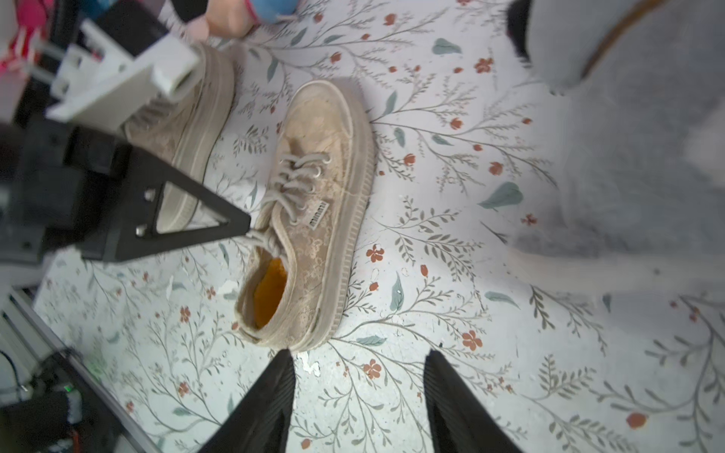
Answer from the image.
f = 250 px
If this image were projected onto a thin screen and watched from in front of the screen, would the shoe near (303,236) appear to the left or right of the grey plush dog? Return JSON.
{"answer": "left"}
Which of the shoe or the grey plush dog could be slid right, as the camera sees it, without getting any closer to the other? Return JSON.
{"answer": "the grey plush dog"}
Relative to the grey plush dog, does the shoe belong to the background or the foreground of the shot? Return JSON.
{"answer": "the background"}
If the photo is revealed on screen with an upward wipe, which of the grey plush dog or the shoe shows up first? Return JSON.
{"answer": "the shoe"}
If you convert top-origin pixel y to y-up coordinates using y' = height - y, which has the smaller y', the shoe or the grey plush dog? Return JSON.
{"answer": "the shoe"}
